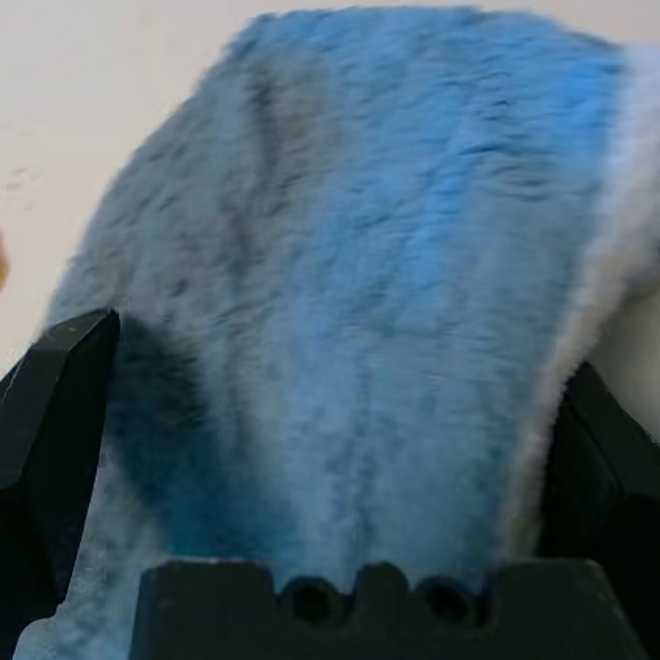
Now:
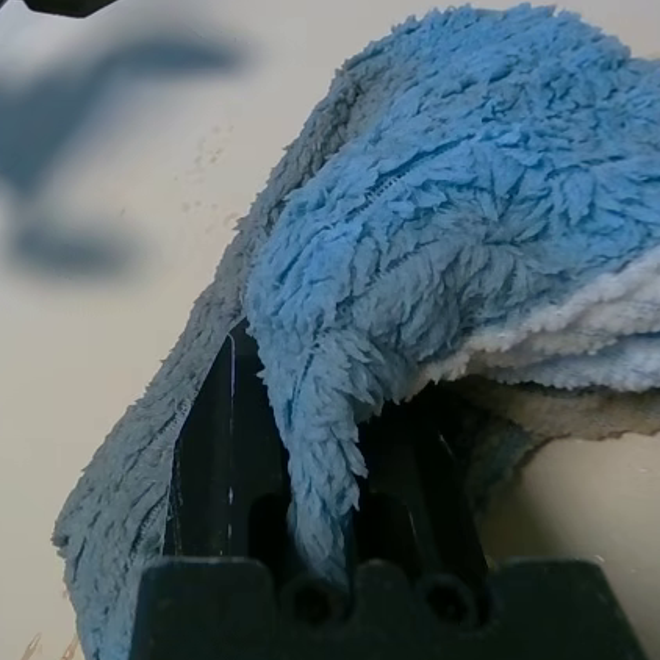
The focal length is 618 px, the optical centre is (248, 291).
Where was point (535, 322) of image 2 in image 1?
moved
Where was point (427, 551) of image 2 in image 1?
on the gripper
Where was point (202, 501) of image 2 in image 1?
on the gripper
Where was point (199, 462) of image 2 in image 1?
on the gripper
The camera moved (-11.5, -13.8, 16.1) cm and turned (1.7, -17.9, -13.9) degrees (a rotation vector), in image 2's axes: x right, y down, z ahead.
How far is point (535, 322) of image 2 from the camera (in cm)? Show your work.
Same point in image 1: it moved, so can't triangulate
Depth by eye ≈ 8.6 cm
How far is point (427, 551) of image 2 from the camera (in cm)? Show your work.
Same point in image 1: it moves with the camera, so can't triangulate
Depth by eye ≈ 6.9 cm
